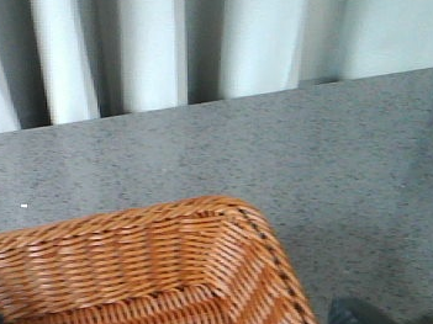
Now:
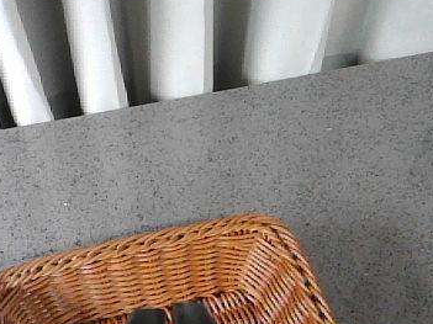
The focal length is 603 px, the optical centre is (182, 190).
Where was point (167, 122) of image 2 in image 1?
[137, 131]
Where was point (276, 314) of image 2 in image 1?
[245, 304]
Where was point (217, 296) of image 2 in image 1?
[181, 290]
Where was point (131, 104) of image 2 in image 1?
[102, 116]
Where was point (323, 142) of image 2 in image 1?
[300, 149]
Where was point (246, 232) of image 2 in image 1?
[211, 214]
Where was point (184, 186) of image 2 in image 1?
[152, 189]
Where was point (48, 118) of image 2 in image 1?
[15, 128]
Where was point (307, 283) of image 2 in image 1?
[277, 262]
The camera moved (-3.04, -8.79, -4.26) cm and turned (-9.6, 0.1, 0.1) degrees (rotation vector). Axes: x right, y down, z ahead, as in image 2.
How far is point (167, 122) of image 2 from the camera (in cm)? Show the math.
In image 1: (137, 131)
Lens distortion: small
Without the rotation = (137, 131) rotated by (9.6, -0.1, -0.1) degrees = (134, 26)
Parallax in y = 26 - 122 = -96 px
Pixels from centre = 26 - 190 = -164 px
Depth = (focal length * move down - pixels from centre * move ahead) / parallax = (603 * (-8.79) - (-164) * (-4.26)) / (-96) = (-5300.37 - 698.64) / (-96) = -5999.01 / (-96) = 62.5 cm
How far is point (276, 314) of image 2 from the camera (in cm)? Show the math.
In image 1: (245, 304)
Lens distortion: small
Without the rotation = (245, 304) rotated by (9.6, -0.1, -0.1) degrees = (243, 202)
Parallax in y = 202 - 314 = -112 px
Pixels from centre = 202 - 190 = 12 px
Depth = (focal length * move down - pixels from centre * move ahead) / parallax = (603 * (-8.79) - 12 * (-4.26)) / (-112) = (-5300.37 - (-51.12)) / (-112) = -5249.25 / (-112) = 46.9 cm
